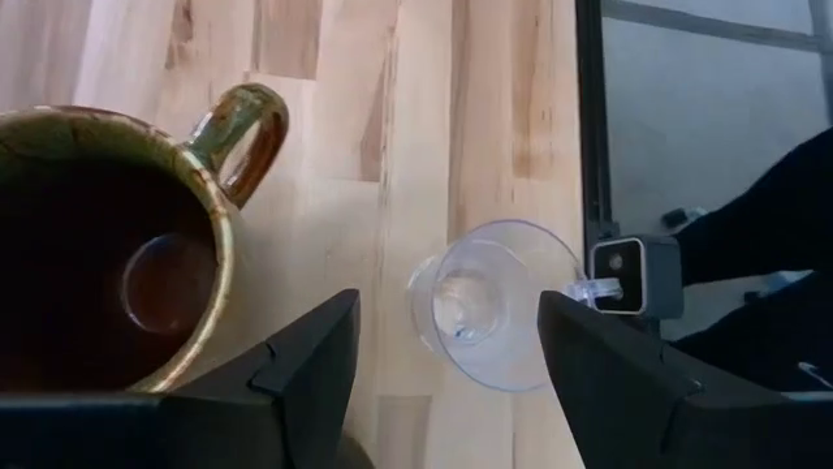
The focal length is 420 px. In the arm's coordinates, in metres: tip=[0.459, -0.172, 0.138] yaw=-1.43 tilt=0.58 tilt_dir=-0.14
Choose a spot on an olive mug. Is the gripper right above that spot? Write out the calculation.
Olive mug: at (112, 248)
Spot straight below the gripper: (392, 320)
Error right in the image ~ -0.143 m
Error up in the image ~ 0.033 m
Image right, in the arm's axes = (cos(yaw), sin(yaw)) = (cos(-1.43), sin(-1.43)) = (0.140, -0.990)
Image up, in the arm's axes = (-sin(yaw), cos(yaw)) = (0.990, 0.140)
Move = error right * image right + error up * image up = -0.143 * (0.140, -0.990) + 0.033 * (0.990, 0.140) = (0.013, 0.146) m
Goal = tip + move = (0.459, -0.172) + (0.013, 0.146) = (0.472, -0.026) m
Length of the move = sqrt(0.013**2 + 0.146**2) = 0.147 m
Lined up (within 0.02 m)? 0.147 >= 0.02, so no
